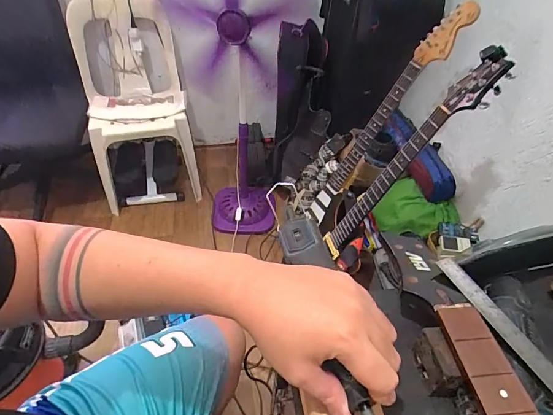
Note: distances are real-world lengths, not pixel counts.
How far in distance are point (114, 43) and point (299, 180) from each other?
0.926m

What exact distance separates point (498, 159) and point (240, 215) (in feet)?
3.239

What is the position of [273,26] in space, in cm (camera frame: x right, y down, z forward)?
(-0.9, -54.8, 104.0)

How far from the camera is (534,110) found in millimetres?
928

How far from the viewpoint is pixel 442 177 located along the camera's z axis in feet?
3.958

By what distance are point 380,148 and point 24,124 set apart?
4.805 feet

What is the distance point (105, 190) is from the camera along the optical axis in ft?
4.559

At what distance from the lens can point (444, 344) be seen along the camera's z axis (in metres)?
0.350

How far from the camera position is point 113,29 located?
134.1cm

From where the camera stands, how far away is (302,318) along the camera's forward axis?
0.877ft

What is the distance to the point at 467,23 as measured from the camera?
95.1 cm

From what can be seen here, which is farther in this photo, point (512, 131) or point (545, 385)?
point (512, 131)

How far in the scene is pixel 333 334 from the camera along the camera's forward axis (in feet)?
0.849

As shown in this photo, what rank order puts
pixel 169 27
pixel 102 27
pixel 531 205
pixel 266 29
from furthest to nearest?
pixel 102 27 → pixel 169 27 → pixel 266 29 → pixel 531 205

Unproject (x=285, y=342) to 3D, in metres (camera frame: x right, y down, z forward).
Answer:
(0.007, 0.107, 0.273)

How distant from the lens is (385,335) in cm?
28.7

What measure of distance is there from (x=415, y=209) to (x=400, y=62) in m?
0.546

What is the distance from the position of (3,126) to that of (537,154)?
1915mm

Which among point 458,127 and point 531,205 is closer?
point 531,205

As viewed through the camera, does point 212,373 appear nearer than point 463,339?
No

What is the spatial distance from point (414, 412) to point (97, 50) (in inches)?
64.39

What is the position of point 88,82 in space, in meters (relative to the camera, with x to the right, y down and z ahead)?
(-0.721, -0.479, 1.322)

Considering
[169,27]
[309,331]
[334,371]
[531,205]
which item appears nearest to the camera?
[309,331]
